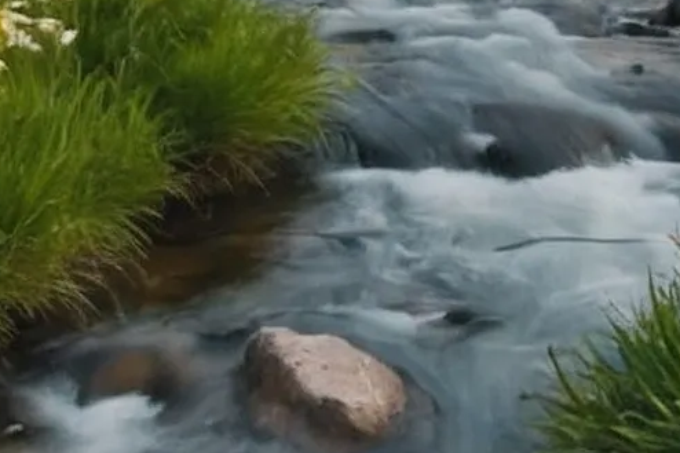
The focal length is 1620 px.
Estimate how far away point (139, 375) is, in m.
5.277
